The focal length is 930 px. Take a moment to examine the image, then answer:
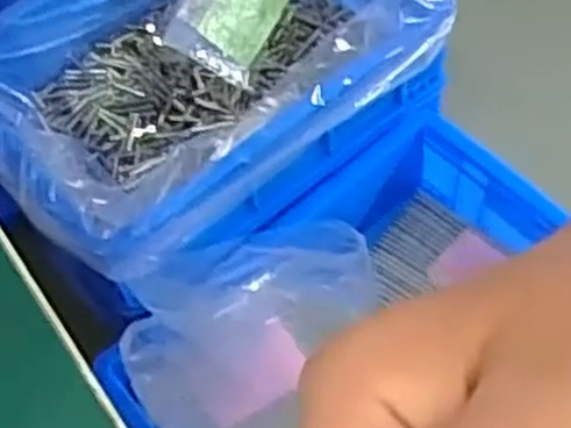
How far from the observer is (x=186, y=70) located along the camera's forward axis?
896 millimetres

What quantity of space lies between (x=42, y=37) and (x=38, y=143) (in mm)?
147

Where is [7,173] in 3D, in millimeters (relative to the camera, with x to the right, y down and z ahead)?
(-230, -33, 764)

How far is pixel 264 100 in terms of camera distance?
2.895 feet

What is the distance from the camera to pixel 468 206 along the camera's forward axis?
90.0 centimetres

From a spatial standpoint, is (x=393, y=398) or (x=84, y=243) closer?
(x=393, y=398)

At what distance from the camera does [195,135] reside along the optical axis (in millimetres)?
880

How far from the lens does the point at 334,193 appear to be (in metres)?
0.88

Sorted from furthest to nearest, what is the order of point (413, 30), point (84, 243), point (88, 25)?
point (88, 25) → point (413, 30) → point (84, 243)

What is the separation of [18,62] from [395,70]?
1.186ft

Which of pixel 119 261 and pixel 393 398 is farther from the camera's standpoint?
pixel 119 261

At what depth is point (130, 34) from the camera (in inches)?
36.74

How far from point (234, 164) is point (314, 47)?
0.642 feet

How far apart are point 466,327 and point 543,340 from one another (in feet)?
0.04

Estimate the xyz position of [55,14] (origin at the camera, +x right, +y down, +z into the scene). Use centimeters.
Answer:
(-22.3, -19.3, 88.7)

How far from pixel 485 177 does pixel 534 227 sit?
2.51 inches

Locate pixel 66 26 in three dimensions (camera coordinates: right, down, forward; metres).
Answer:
(-0.215, -0.185, 0.901)

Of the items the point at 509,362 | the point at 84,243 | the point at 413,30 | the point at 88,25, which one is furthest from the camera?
the point at 88,25

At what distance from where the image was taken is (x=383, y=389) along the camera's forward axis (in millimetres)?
160

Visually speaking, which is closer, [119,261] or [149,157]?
[119,261]

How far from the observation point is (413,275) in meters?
0.89

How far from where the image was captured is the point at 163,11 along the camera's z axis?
96.8 centimetres

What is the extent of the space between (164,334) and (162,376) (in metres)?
0.03
